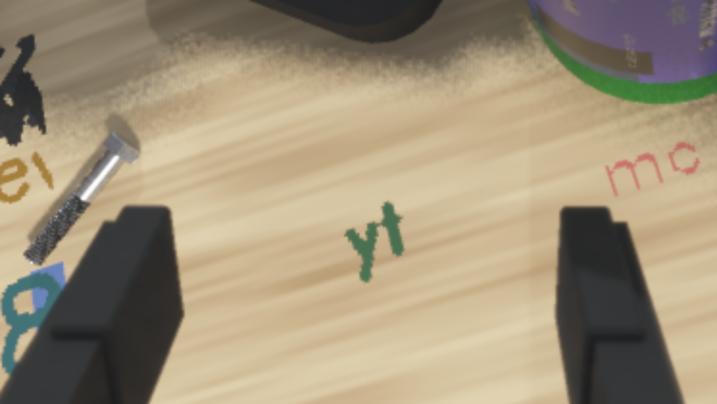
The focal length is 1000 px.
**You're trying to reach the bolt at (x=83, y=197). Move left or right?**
I'm going with left.

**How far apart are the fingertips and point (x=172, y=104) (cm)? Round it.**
The gap is 12 centimeters.

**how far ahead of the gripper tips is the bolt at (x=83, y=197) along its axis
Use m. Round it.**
0.09 meters from the fingertips.

